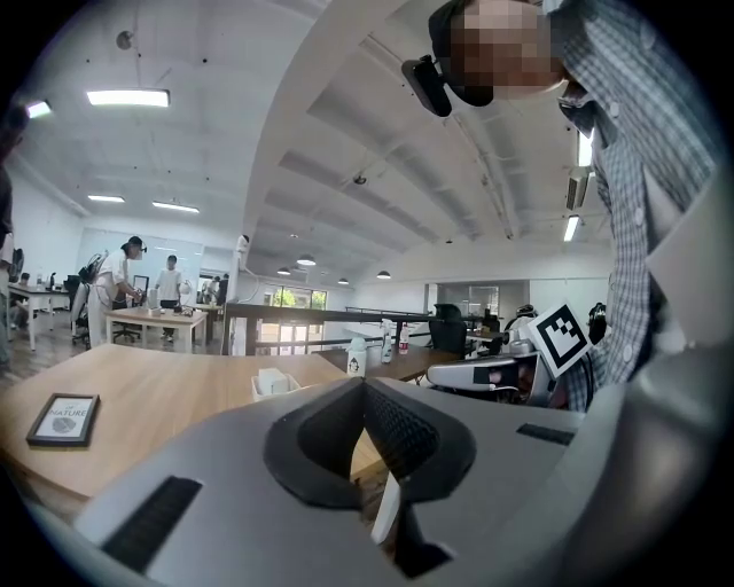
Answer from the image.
Operator: checking depth order, the small white box near 272,382 or the spot at 522,269 nearer the camera?
(1) the small white box near 272,382 (2) the spot at 522,269
Robot: (1) the small white box near 272,382
Operator: I want to know how far the small white box near 272,382 is from the spot at 322,251.
(1) 1018cm (2) 619cm
Robot: (2) 619cm
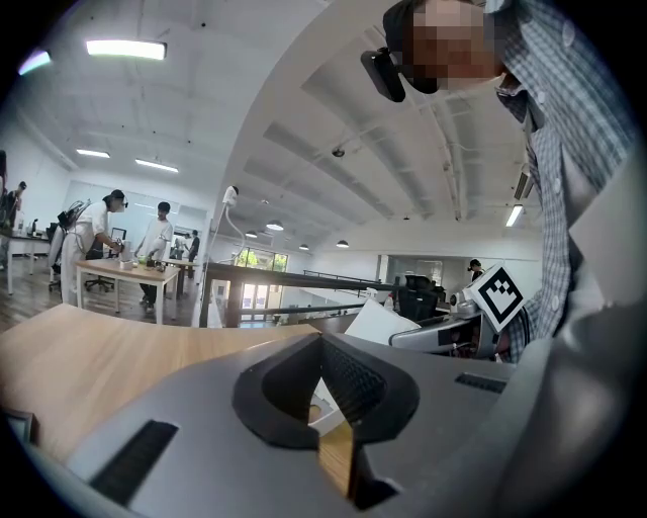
Operator: checking depth order, the spot at 456,200 or the tissue pack near 380,322 nearer the camera?
(1) the tissue pack near 380,322 (2) the spot at 456,200
Robot: (1) the tissue pack near 380,322
Operator: I want to know how far the tissue pack near 380,322 is from the spot at 268,178.
(1) 700cm (2) 1039cm (3) 317cm (4) 471cm
Robot: (4) 471cm
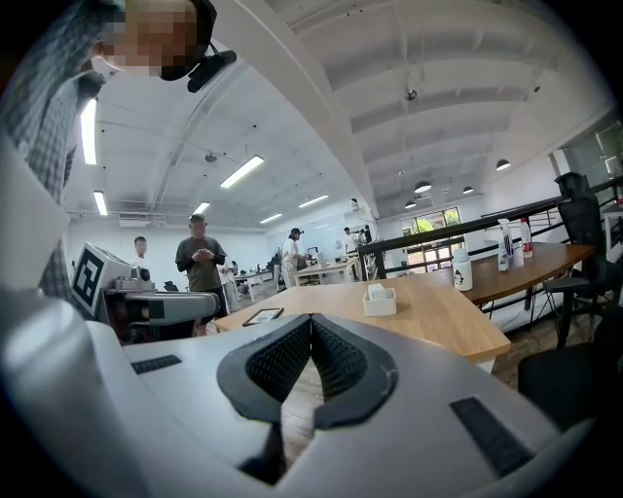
Operator: checking depth order, the wooden table near 438,326 or the tissue holder near 379,304 nearer the camera?
(1) the tissue holder (2) the wooden table
Robot: (2) the wooden table
Operator: I want to know how far the wooden table near 438,326 is from the tissue holder near 379,304.
(1) 41cm (2) 22cm
Robot: (2) 22cm
